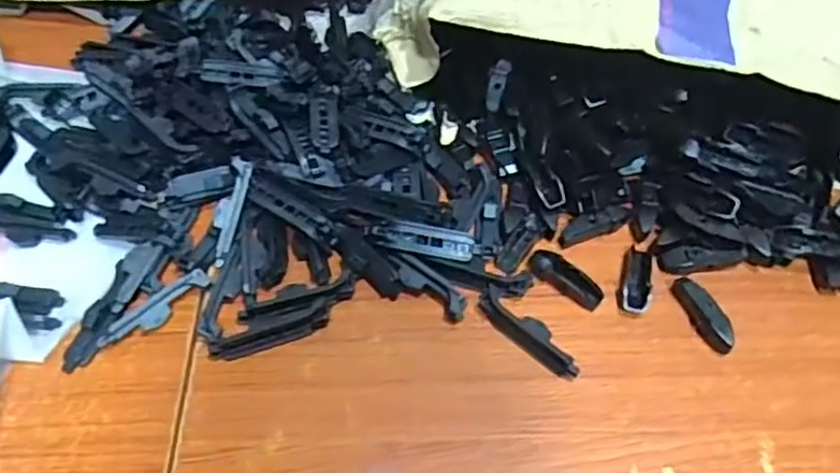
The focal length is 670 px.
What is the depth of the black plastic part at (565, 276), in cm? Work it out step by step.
Edges: (530, 255), (601, 301)
Physical size ≈ 5.6 cm
Size in pixels = √((601 − 530)² + (301 − 255)²) = 85 px
Depth = focal length × physical size / size in pixels = 670 × 5.6 / 85 = 44.1 cm
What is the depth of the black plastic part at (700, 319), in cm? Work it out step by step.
Edges: (676, 279), (731, 350)
Physical size ≈ 5.7 cm
Size in pixels = √((731 − 676)² + (350 − 279)²) = 90 px
Depth = focal length × physical size / size in pixels = 670 × 5.7 / 90 = 42.4 cm
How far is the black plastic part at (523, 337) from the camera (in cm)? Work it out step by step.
Edges: (480, 295), (579, 373)
Physical size ≈ 7.9 cm
Size in pixels = √((579 − 480)² + (373 − 295)²) = 126 px
Depth = focal length × physical size / size in pixels = 670 × 7.9 / 126 = 42.0 cm
